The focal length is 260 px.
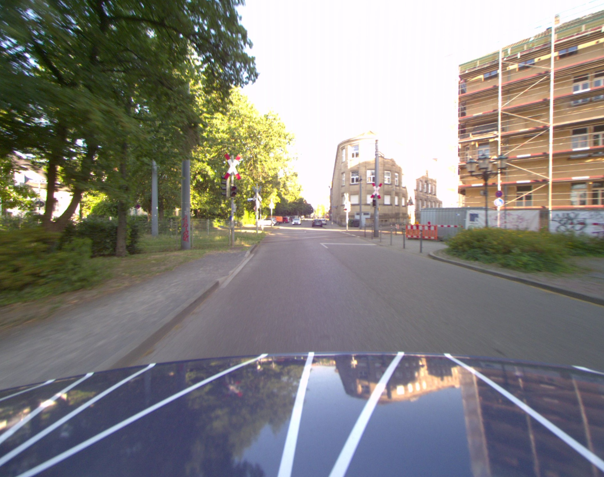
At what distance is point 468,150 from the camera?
77.8 feet

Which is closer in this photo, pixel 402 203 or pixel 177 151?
pixel 177 151

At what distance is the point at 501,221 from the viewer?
14.0m

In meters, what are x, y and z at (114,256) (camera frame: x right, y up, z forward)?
(-6.51, -0.59, 9.57)

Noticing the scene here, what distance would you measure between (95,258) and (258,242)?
8159 millimetres

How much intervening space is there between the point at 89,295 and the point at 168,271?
2480mm

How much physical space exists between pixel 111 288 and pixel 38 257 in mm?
1392

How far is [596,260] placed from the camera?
8863 mm

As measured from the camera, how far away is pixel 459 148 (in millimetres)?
23618

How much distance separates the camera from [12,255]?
14.0 ft

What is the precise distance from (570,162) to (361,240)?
17.0 m

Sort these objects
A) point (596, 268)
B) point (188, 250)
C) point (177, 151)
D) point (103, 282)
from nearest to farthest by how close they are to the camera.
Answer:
point (103, 282) < point (177, 151) < point (596, 268) < point (188, 250)

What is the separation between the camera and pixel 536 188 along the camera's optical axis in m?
20.2

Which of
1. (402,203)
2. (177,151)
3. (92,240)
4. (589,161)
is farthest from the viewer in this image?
(402,203)

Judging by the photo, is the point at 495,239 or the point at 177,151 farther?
the point at 495,239

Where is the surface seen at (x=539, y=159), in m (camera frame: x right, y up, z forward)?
(18.84, 6.28, 19.80)

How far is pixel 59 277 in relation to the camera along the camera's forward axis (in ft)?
16.1

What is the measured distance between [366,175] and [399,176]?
789 cm

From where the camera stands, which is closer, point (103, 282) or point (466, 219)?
point (103, 282)

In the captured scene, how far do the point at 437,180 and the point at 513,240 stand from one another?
65.5 metres

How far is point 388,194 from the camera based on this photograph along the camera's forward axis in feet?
152

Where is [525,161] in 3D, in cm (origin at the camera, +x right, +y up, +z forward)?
(1820, 631, 2037)

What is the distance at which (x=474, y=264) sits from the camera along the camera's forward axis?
850 cm
